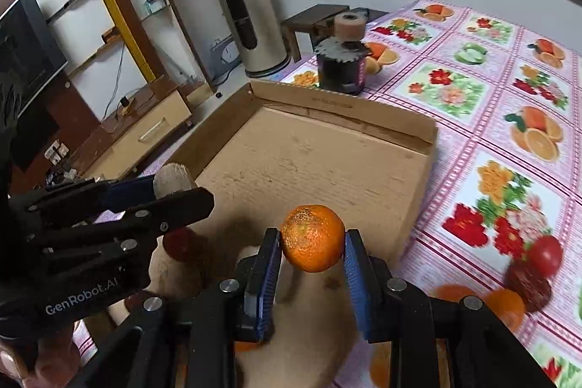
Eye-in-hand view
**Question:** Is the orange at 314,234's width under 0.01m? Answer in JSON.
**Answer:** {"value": false}

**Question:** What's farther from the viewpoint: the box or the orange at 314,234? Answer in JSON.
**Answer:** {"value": "box"}

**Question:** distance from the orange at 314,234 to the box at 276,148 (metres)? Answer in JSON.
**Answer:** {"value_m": 0.152}

